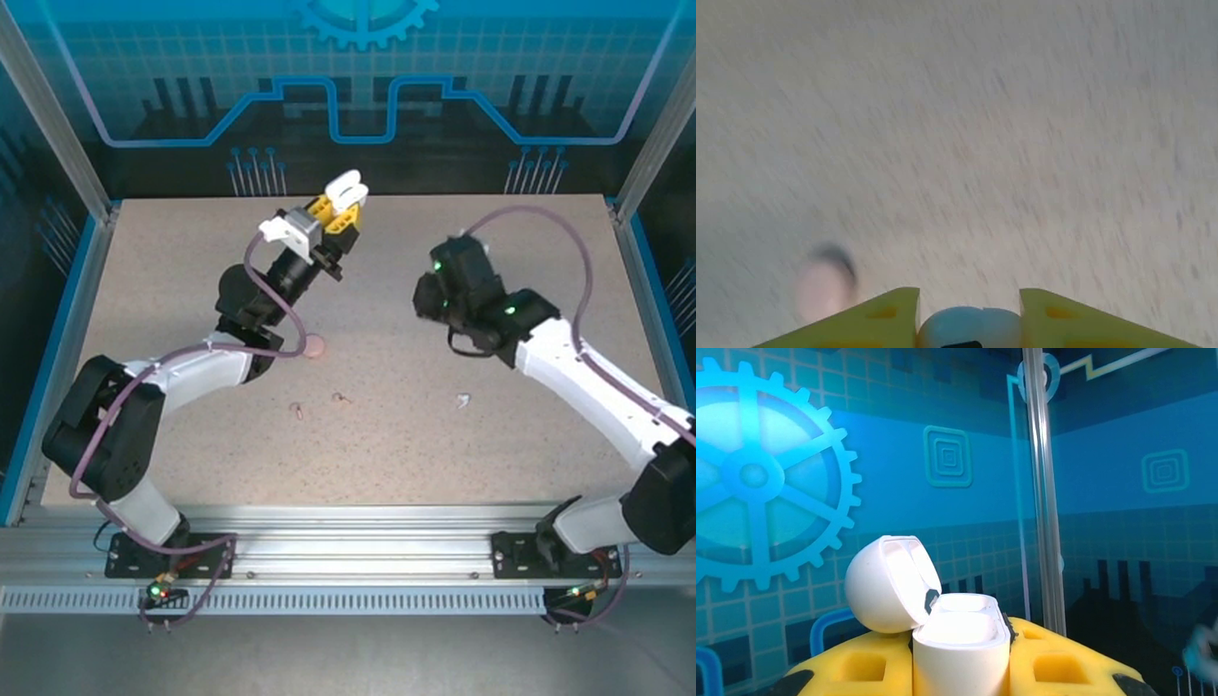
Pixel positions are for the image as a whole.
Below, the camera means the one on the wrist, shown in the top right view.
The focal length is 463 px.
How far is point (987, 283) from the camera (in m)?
0.313
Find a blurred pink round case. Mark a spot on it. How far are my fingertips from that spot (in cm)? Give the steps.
Where the fingertips would meet: at (971, 312), depth: about 9.3 cm
Blurred pink round case: at (824, 281), depth: about 34.0 cm
Forward = object depth - fingertip depth = 34.0 - 9.3 = 24.7 cm
Right of the fingertips: about -10.4 cm
Down from the fingertips: about 6.9 cm
Distance = sqrt(forward^2 + right^2 + down^2) = sqrt(24.7^2 + (-10.4)^2 + 6.9^2) = 27.7 cm
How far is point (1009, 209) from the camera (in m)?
0.323
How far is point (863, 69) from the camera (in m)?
0.412
